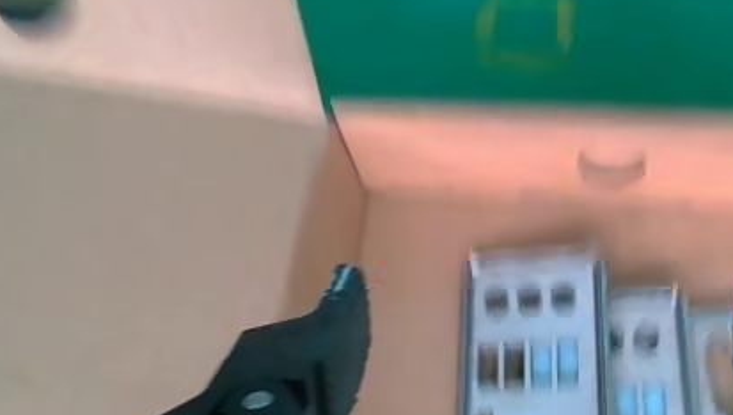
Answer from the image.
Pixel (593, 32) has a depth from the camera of 30.8 cm.
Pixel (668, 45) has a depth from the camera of 30.0 cm.
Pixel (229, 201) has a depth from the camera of 24.3 cm.
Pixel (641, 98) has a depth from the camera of 29.1 cm.
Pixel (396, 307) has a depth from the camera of 27.3 cm.
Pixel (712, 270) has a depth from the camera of 25.7 cm.
